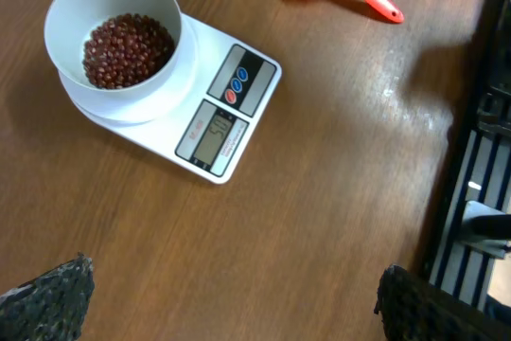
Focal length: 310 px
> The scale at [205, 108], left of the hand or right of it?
left
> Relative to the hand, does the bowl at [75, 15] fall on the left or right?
left
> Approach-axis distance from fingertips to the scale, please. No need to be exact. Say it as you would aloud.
twenty-five centimetres
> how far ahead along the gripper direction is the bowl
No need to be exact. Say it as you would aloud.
twenty-five centimetres
